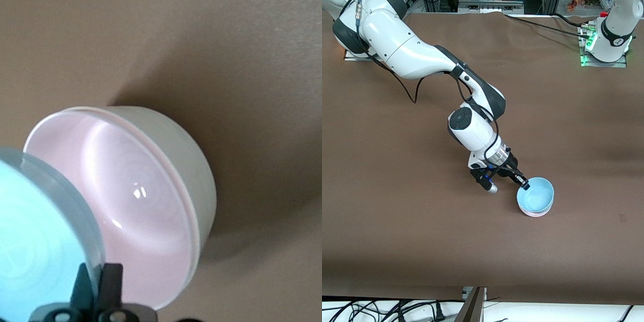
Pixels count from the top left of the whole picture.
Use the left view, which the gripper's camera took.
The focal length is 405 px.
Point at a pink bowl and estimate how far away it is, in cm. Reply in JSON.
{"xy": [148, 202], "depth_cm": 25.4}
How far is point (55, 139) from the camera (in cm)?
23.9
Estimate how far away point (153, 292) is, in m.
0.222
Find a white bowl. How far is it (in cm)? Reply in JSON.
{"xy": [195, 176], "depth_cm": 19.9}
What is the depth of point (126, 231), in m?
0.268
